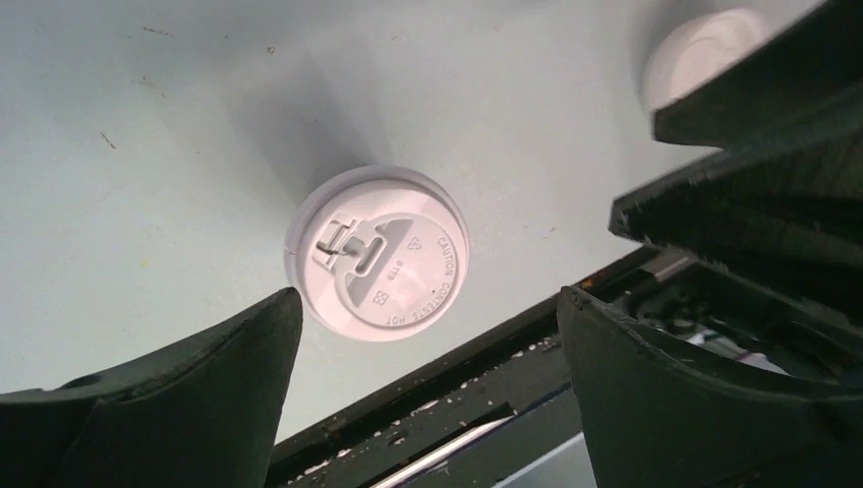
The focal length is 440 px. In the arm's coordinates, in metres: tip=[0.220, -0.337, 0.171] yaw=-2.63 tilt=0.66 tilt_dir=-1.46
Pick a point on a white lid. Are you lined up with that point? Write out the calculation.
White lid: at (376, 243)
Where the gripper would land if it went straight down: (392, 249)
Error right in the image ≈ -0.007 m
Error up in the image ≈ 0.003 m
Image right, in the arm's axes = (cos(yaw), sin(yaw)) = (cos(-2.63), sin(-2.63)) = (-0.872, -0.490)
Image up, in the arm's axes = (-sin(yaw), cos(yaw)) = (0.490, -0.872)
Move = error right · image right + error up · image up = -0.007 · (-0.872, -0.490) + 0.003 · (0.490, -0.872) = (0.008, 0.001) m
New position = tip + move = (0.220, -0.337) + (0.008, 0.001) = (0.228, -0.336) m
Distance to move = √(0.008² + 0.001²) = 0.008 m
Lined up (within 0.02 m)? 0.008 < 0.02, so yes
